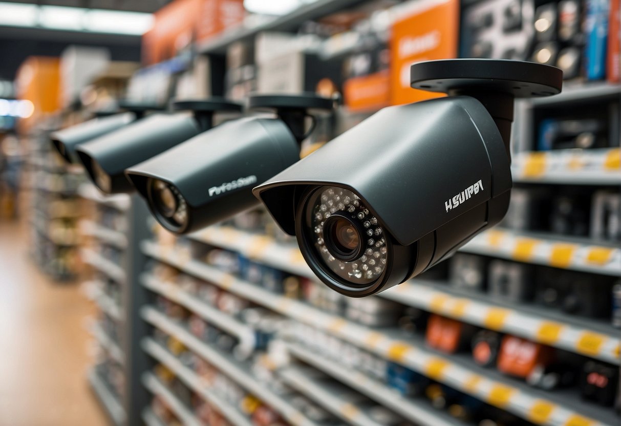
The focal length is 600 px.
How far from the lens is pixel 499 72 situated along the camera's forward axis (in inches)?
28.9

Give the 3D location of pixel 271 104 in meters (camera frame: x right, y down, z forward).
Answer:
(-0.07, -0.18, 1.01)

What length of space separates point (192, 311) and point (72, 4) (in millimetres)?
12596

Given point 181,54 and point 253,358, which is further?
point 181,54

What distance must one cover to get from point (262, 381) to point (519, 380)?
142 centimetres

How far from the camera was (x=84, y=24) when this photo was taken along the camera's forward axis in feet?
48.7

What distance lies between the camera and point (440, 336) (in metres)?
2.10

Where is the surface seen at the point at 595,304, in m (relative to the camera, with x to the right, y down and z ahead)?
(0.83, 0.27, 1.74)

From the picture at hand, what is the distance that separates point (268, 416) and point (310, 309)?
0.69m

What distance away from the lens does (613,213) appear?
169cm

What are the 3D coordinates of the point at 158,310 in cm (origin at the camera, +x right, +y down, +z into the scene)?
(-103, 66, 404)

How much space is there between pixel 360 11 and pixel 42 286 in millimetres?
7291

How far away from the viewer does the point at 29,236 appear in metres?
11.1

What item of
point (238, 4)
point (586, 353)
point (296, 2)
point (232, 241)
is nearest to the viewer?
point (586, 353)

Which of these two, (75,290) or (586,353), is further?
(75,290)

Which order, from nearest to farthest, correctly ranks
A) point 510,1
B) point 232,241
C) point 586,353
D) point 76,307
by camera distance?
1. point 586,353
2. point 510,1
3. point 232,241
4. point 76,307

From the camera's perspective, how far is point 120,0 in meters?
13.4

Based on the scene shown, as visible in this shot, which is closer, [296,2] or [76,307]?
[76,307]

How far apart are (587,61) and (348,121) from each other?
3.68 feet

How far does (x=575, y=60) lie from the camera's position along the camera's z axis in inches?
66.6

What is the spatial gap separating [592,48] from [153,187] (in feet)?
4.07

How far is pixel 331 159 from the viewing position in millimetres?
674

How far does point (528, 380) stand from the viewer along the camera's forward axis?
1824 mm
